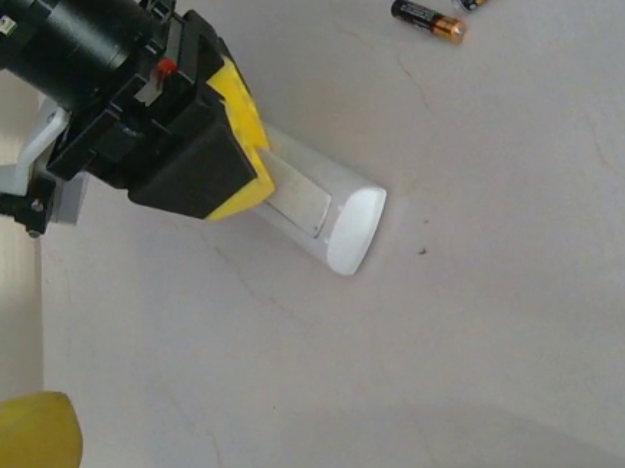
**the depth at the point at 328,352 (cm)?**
31.0 centimetres.

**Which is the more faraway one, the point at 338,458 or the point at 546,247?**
The point at 338,458.

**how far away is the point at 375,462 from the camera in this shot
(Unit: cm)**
28.5 centimetres.

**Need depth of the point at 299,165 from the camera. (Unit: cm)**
30.4 centimetres.

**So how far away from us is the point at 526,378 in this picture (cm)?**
23.1 centimetres.

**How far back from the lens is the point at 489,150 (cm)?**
24.7 centimetres.

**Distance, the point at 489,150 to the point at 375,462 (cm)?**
16.3 centimetres.

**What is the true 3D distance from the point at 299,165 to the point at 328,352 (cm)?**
10.2 centimetres.

